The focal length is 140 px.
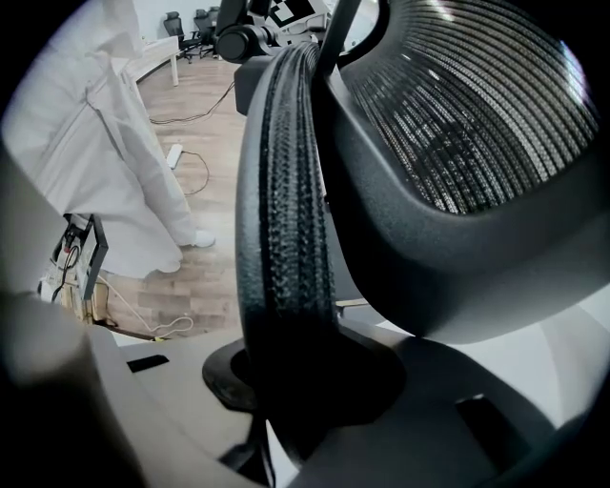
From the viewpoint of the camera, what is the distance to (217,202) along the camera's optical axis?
2.974 ft

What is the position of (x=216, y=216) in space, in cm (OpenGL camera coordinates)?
(-60.9, 17.7, -88.7)

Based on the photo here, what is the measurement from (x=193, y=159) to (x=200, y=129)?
40.7cm

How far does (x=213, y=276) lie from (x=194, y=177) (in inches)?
29.51

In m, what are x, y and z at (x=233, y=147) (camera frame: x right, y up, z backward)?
(-0.624, 0.831, -1.041)

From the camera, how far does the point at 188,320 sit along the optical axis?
0.675 metres

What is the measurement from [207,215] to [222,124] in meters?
0.992

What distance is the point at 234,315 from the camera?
2.607 feet

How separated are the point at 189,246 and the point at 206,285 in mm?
278

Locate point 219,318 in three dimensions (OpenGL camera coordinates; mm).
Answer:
(-533, -472, -754)

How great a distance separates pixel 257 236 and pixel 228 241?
3.172 ft

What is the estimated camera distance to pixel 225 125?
1.054m

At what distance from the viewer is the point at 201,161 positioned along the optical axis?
91.0cm

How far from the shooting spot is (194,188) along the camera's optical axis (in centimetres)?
85.8

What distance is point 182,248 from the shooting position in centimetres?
76.2

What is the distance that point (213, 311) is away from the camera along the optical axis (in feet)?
2.470

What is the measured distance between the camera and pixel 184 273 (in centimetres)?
73.7
